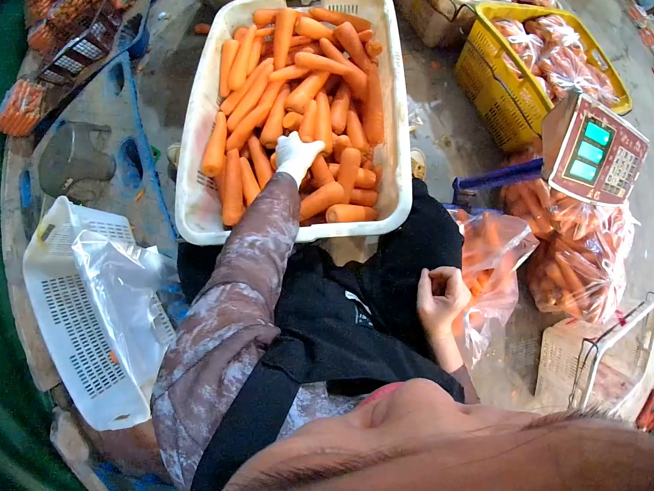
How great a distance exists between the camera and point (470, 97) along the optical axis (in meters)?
0.811

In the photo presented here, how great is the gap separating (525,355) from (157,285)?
1.321m

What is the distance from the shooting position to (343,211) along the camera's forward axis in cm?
58.2

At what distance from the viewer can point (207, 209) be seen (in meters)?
0.604

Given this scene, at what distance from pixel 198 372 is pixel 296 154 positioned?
46.2 centimetres

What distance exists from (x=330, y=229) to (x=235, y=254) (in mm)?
184

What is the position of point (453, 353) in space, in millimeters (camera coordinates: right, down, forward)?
(204, 177, 396)

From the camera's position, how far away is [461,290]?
363 mm

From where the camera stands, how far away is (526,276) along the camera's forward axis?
0.788m

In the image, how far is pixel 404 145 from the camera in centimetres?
48.2

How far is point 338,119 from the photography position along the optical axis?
658 millimetres

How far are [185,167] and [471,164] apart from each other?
2.810 ft

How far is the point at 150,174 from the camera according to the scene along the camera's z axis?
74.8 centimetres

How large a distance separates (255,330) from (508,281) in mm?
673

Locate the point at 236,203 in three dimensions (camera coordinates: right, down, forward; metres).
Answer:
(-0.216, -0.099, 0.631)

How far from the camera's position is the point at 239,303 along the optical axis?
27.4 centimetres

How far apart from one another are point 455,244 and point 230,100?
2.057 ft

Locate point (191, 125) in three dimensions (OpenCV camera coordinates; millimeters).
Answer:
(-299, -258, 512)
